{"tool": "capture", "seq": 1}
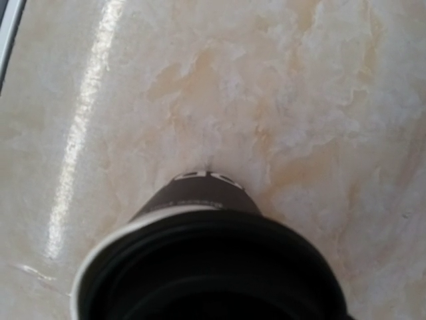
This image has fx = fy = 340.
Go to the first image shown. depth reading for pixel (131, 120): 21.3 cm.
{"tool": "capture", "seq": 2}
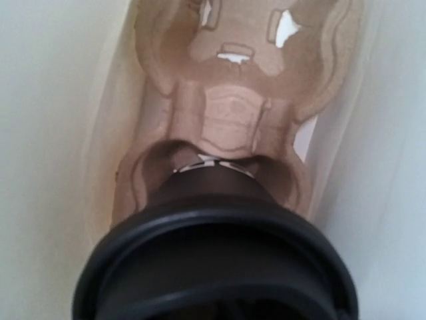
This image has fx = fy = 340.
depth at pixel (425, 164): 13.5 cm.
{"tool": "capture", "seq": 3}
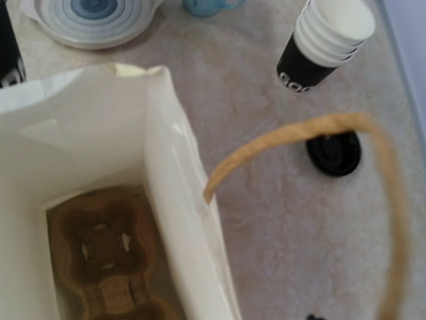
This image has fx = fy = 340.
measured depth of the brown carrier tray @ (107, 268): 36.4 cm.
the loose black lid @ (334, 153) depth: 48.5 cm.
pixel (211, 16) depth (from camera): 53.0 cm.
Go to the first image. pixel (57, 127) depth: 21.2 cm.
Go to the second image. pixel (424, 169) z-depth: 13.5 cm.
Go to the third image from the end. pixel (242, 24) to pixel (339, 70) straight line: 7.1 cm.
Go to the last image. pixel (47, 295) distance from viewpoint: 28.7 cm.
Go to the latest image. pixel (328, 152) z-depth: 48.2 cm.
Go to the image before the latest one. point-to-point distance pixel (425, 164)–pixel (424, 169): 0.2 cm.
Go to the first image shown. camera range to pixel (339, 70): 21.4 cm.
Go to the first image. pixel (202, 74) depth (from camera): 21.2 cm.
